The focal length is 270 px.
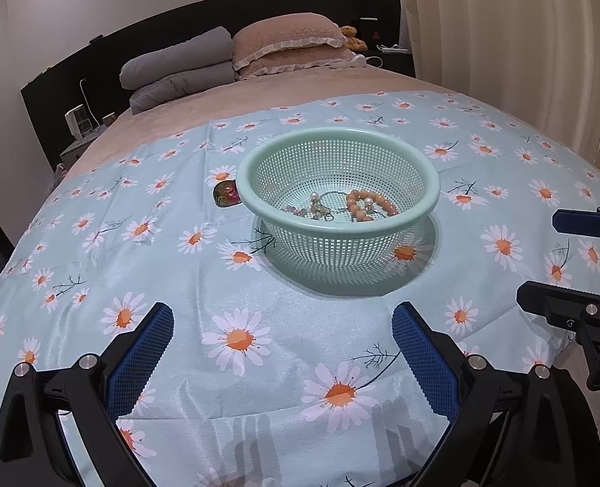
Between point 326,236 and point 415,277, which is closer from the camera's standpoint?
point 326,236

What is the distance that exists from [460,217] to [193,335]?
0.33m

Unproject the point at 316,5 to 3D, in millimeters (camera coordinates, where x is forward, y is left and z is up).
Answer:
(1316, -150, 1600)

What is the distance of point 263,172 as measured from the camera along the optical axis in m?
0.30

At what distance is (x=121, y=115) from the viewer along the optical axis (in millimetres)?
1142

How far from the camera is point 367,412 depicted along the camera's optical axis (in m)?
0.18

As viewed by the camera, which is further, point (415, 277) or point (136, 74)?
point (136, 74)

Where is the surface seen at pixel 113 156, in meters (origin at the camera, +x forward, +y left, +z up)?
(0.652, 0.561, 0.257)

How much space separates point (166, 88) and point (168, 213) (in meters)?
1.17

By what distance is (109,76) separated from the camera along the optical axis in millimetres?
1220

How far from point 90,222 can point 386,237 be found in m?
0.48

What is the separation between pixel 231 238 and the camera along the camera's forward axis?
0.32 meters

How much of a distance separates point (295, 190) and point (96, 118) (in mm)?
1868

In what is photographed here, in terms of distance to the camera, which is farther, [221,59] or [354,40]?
[354,40]

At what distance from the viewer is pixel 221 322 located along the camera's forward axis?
0.762 ft

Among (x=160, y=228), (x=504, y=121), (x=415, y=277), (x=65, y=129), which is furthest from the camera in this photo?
(x=65, y=129)

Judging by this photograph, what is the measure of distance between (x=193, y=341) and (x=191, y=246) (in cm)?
13.0

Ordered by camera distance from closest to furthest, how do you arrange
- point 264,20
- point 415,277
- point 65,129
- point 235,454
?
point 235,454 → point 415,277 → point 264,20 → point 65,129

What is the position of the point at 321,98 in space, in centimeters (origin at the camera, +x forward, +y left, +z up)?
(71.2, -6.7, 41.9)

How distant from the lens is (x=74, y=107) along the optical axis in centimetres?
124.1

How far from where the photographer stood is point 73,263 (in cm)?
30.7

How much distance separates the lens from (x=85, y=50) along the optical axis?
40.76 inches

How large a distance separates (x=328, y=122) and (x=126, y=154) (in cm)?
55.9
